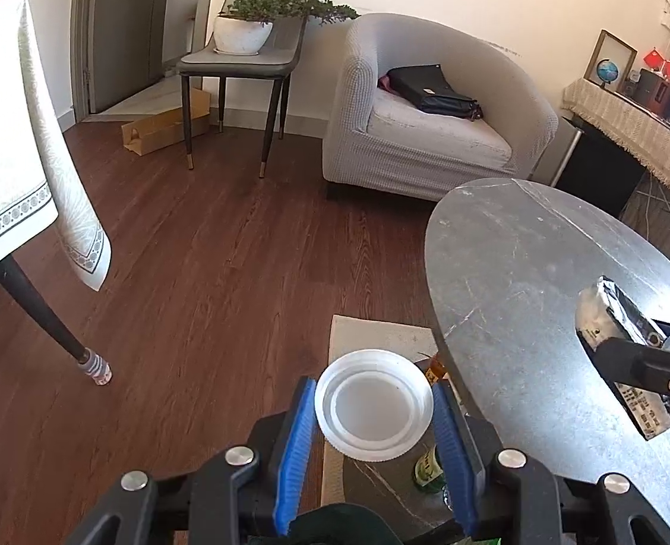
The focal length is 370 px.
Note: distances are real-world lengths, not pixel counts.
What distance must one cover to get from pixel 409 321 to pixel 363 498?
523 mm

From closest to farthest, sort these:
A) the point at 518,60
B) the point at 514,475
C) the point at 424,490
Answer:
1. the point at 514,475
2. the point at 424,490
3. the point at 518,60

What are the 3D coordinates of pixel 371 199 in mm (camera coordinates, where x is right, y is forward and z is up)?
(132, 1328, 268)

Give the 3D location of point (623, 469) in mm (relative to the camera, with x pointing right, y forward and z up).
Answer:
(175, 146, -120)

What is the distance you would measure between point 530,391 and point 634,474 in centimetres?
9.7

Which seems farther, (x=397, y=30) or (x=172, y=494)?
(x=397, y=30)

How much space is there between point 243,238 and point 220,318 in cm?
30.5

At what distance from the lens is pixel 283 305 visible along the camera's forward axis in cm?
89.9

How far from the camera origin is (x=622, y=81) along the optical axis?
1207mm

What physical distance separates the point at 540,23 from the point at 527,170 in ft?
2.781

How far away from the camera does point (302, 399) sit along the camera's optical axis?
0.108 m

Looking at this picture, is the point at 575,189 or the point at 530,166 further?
the point at 575,189

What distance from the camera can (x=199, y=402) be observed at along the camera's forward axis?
2.209 feet

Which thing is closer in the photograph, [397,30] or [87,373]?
[87,373]

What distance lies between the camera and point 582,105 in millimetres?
1275

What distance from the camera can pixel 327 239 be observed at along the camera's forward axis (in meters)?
1.117

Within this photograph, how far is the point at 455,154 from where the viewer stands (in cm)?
104.8

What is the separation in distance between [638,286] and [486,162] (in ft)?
2.797

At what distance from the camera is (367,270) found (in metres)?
1.042

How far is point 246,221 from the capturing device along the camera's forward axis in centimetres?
112.7

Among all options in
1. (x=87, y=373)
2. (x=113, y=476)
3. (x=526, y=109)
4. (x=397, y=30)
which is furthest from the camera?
(x=397, y=30)

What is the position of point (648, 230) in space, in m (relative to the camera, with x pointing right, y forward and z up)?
(1.479, 1.262, 0.232)

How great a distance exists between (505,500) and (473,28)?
1750 millimetres
